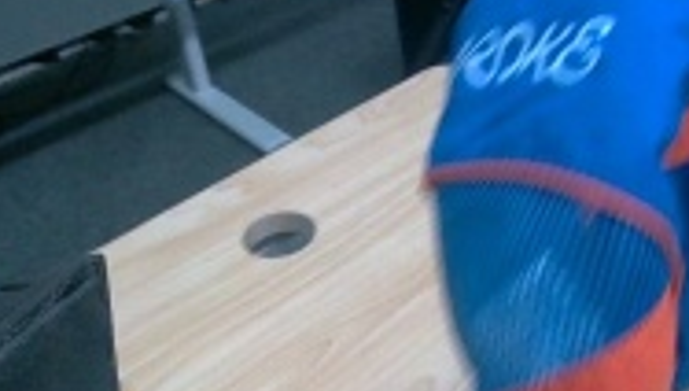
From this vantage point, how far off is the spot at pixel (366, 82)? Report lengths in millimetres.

1945

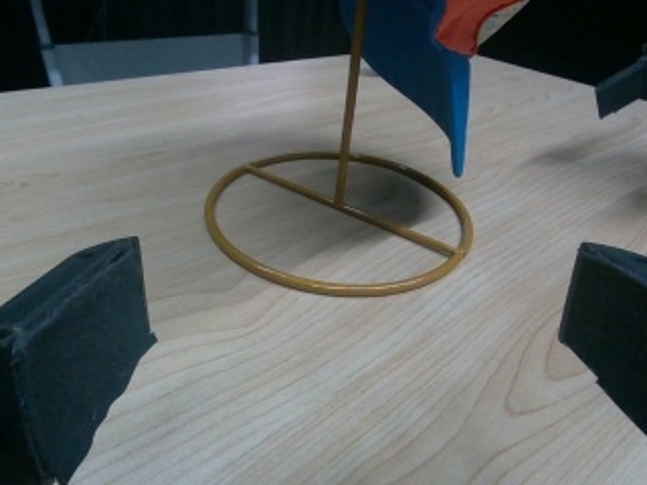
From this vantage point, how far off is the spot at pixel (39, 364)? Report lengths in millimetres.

57

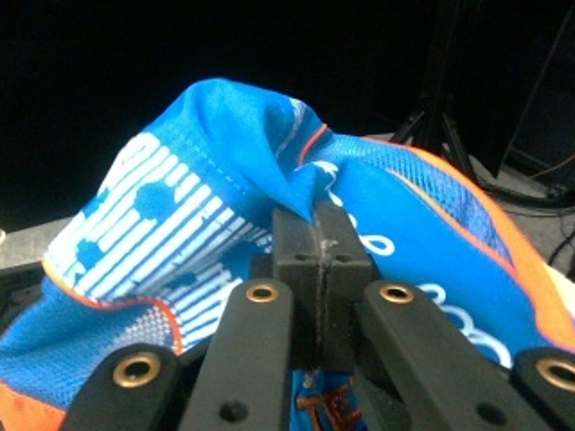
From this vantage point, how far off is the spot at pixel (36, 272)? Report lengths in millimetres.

303

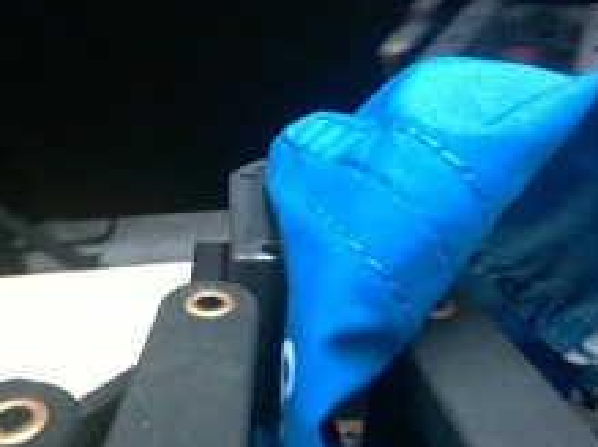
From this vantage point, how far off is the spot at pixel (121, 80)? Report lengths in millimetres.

1222

